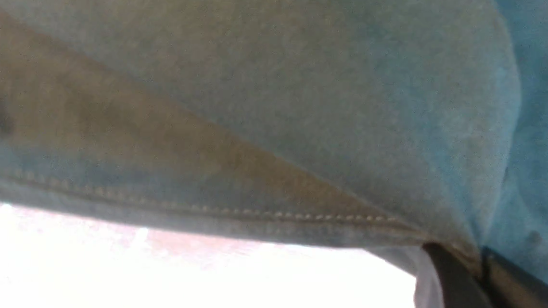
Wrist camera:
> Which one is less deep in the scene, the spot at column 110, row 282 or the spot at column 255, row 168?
the spot at column 255, row 168
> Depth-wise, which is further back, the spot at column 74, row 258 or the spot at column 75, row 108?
the spot at column 74, row 258
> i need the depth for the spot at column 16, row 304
181 millimeters
